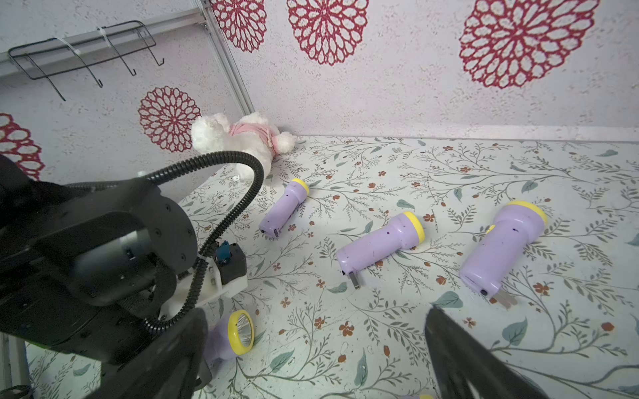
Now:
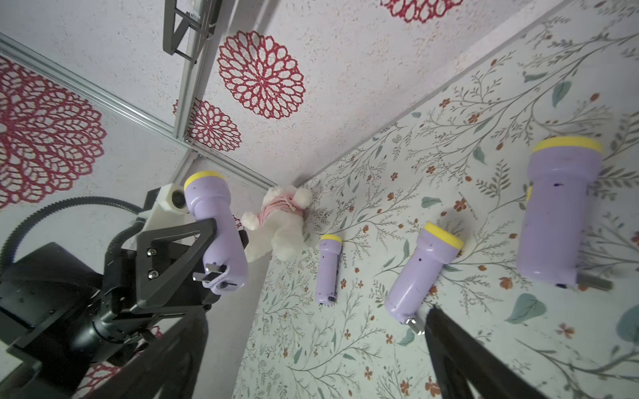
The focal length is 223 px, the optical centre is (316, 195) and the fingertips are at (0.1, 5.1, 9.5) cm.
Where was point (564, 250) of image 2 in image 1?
[500, 271]
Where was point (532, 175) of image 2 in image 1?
[499, 218]
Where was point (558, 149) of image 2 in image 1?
[527, 209]
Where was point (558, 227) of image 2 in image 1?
[503, 255]
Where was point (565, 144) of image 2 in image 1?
[532, 209]
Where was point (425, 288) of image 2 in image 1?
[378, 257]
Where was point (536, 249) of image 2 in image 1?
[484, 261]
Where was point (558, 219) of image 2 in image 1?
[505, 250]
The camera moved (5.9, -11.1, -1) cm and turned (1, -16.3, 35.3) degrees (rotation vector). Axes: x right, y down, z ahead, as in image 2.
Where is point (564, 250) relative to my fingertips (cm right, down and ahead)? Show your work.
In image 1: (500, 271)
Lens distortion: small
Corrected for the turn = (500, 271) rotated by (-1, 16.3, -35.3) degrees = (661, 113)
Disparity in y = 113 − 250 = -137 px
Pixels from centre = 113 − 195 = -82 px
Depth = (focal length × move down − pixels from centre × move ahead) ÷ disparity = (223 × (-11.1) − (-82) × (-1)) ÷ (-137) = (-2475.3 − 82) ÷ (-137) = -2557.3 ÷ (-137) = 18.7 cm
Right of the camera ≈ 20.8 cm
Down from the camera ≈ 4.3 cm
Offset = (right, down, depth) − fingertips = (20.8, 4.3, 18.7) − (0.1, 5.1, 9.5) = (20.7, -0.8, 9.2) cm
If I closed now, would that point be between the fingertips? no
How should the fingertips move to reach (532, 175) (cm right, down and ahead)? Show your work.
In image 1: (499, 218)
Lens distortion: small
Corrected for the turn = (499, 218) rotated by (-1, 16.3, -35.3) degrees = (607, 58)
Disparity in y = 58 − 175 = -117 px
Pixels from centre = 58 − 195 = -137 px
Depth = (focal length × move down − pixels from centre × move ahead) ÷ disparity = (223 × (-11.1) − (-137) × (-1)) ÷ (-117) = (-2475.3 − 137) ÷ (-117) = -2612.3 ÷ (-117) = 22.3 cm
Right of the camera = (x − centre x) × depth ÷ focal length = (532 − 316) × 22.3 ÷ 223 = 21.6 cm
Down from the camera = (y − centre y) × depth ÷ focal length = (175 − 195) × 22.3 ÷ 223 = -2.0 cm
Offset = (right, down, depth) − fingertips = (21.6, -2.0, 22.3) − (0.1, 5.1, 9.5) = (21.5, -7.1, 12.8) cm
If I closed now, would that point be between the fingertips? no
